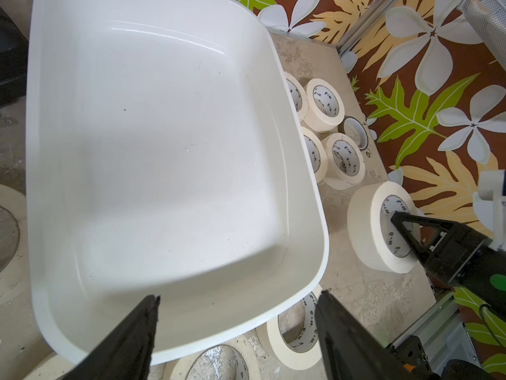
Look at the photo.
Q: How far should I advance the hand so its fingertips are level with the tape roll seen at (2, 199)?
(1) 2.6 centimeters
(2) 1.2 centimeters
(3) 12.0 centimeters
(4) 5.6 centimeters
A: (3) 12.0 centimeters
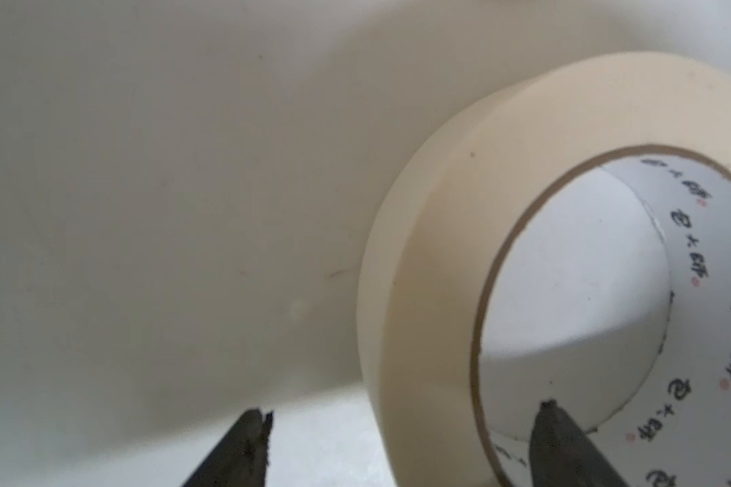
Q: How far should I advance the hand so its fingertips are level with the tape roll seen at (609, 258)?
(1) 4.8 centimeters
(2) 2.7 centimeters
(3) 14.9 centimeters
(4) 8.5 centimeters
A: (1) 4.8 centimeters
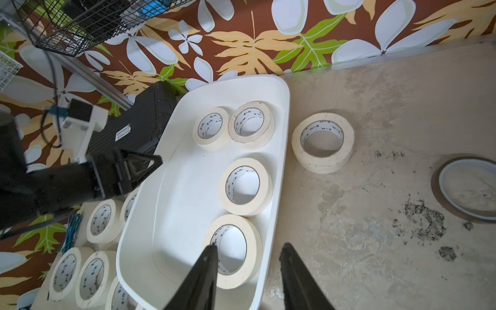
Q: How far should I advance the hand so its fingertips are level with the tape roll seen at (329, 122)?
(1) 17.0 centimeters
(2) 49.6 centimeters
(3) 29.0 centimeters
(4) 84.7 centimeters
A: (3) 29.0 centimeters
